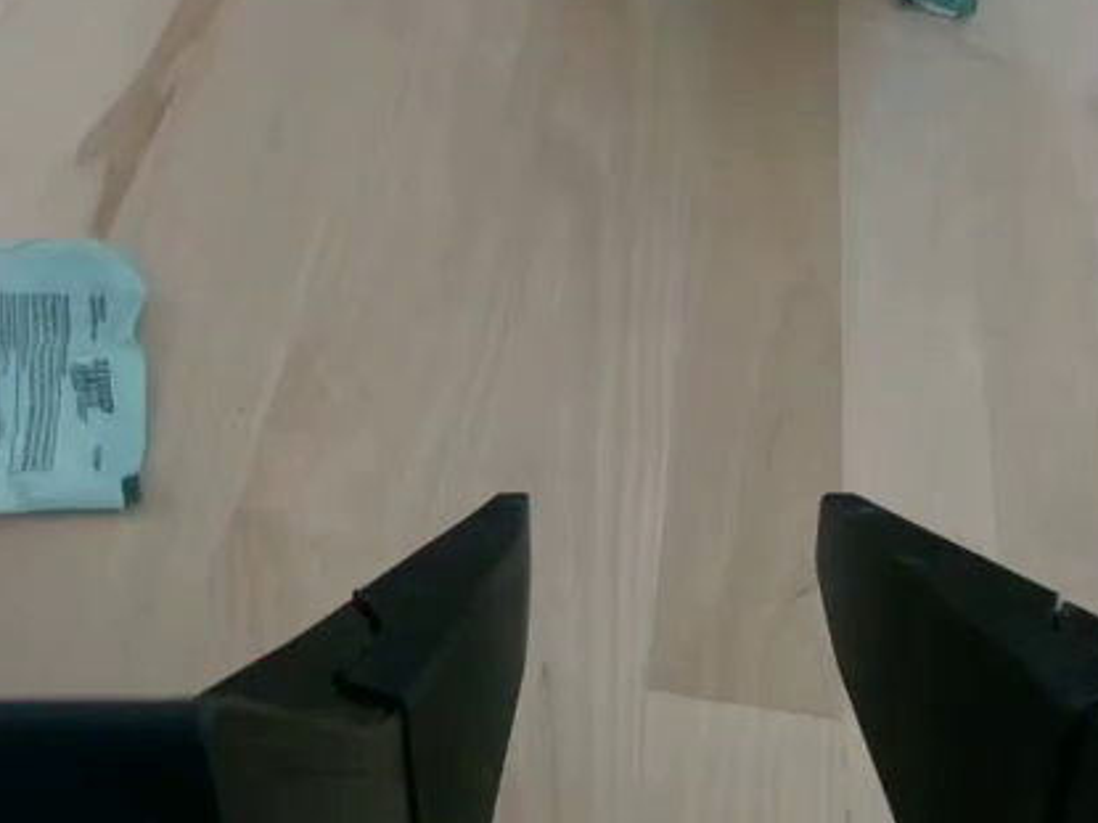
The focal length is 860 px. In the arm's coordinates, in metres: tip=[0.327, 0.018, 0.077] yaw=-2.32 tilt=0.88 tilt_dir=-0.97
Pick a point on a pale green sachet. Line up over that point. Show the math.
Pale green sachet: pixel (51, 292)
Spot straight below the gripper: (535, 649)
Error right in the image ≈ -0.109 m
Error up in the image ≈ 0.065 m
Image right, in the arm's axes = (cos(yaw), sin(yaw)) = (cos(-2.32), sin(-2.32)) = (-0.681, -0.732)
Image up, in the arm's axes = (-sin(yaw), cos(yaw)) = (0.732, -0.681)
Move = error right × image right + error up × image up = -0.109 × (-0.681, -0.732) + 0.065 × (0.732, -0.681) = (0.122, 0.036) m
Target = tip + move = (0.327, 0.018) + (0.122, 0.036) = (0.449, 0.054) m
Distance to move = √(0.122² + 0.036²) = 0.127 m
Lined up already (within 0.02 m)? 0.127 ≥ 0.02, so no
